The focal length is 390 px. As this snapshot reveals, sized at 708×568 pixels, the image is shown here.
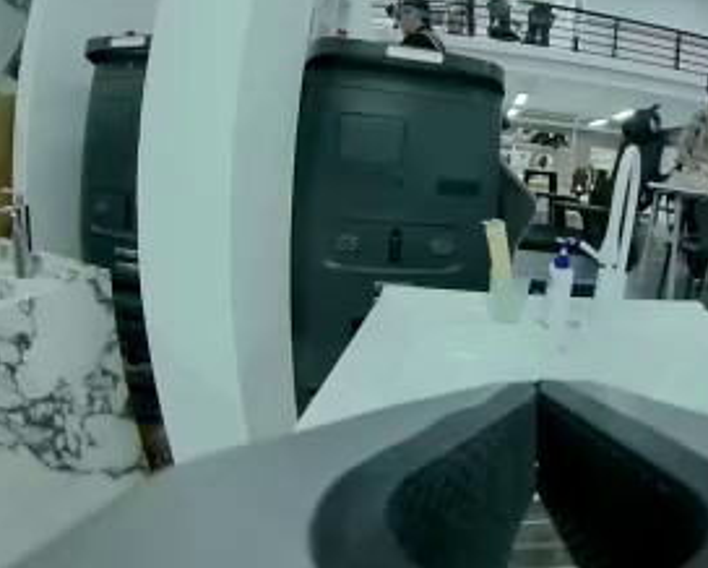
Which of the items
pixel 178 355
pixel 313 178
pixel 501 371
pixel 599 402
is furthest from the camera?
pixel 313 178

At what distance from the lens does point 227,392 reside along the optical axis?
2.701ft

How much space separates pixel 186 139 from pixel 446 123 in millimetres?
563

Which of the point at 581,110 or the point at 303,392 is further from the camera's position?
the point at 581,110

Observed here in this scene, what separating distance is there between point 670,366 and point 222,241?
79.5cm

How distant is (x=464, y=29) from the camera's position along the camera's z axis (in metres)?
5.40

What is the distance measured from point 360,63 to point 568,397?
3.053 feet

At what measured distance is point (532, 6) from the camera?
16.177ft

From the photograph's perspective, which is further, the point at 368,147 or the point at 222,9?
the point at 368,147

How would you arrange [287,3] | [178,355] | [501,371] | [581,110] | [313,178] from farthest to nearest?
[581,110], [313,178], [178,355], [287,3], [501,371]

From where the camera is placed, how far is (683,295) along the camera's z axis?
2035 millimetres

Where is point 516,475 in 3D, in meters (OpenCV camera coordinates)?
(0.037, 0.050, 0.093)

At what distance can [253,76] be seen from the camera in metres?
0.67

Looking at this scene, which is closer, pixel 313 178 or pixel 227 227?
pixel 227 227

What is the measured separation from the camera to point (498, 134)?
928 mm

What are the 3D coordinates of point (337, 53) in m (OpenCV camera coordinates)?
(-0.069, -0.494, 0.809)

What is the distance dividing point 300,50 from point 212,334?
58.4 cm

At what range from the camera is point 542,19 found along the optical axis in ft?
16.26

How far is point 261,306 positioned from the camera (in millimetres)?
861

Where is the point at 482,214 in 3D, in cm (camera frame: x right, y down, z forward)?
(31.9, -17.2, 96.5)

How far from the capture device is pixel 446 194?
939 millimetres

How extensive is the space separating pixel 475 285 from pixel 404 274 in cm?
19.1

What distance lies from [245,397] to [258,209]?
0.36m
